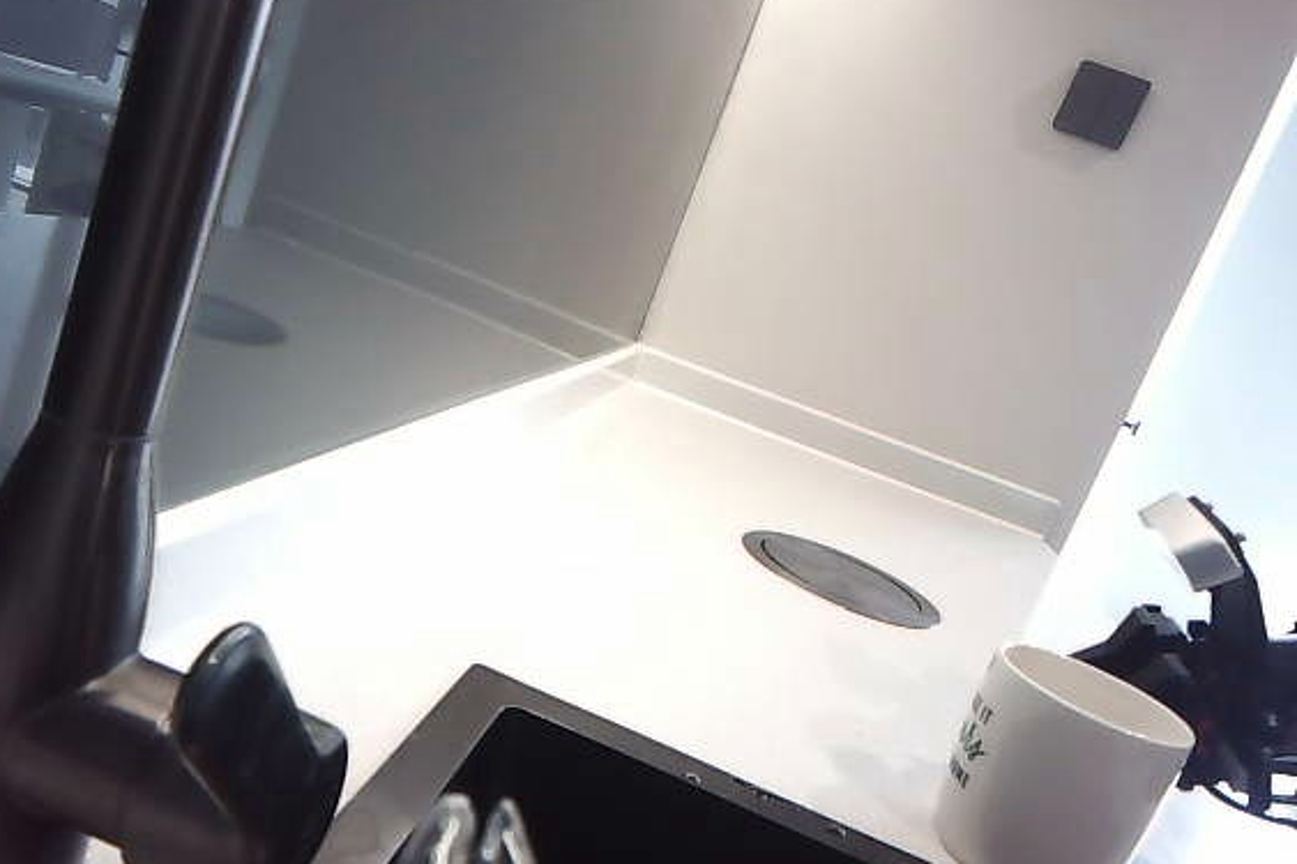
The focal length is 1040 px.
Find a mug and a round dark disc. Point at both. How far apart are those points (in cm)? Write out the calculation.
Mug: pixel (1056, 779), depth ≈ 45.0 cm
Round dark disc: pixel (837, 577), depth ≈ 88.6 cm
Offset across the image ≈ 2.9 cm
Depth offset = 88.6 − 45.0 = 43.6 cm
Total distance = √(offset across the image² + depth offset²) = √(2.9² + 43.6²) = 43.7 cm
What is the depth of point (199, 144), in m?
0.213
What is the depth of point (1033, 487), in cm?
139.5
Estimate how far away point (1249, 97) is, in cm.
126.6
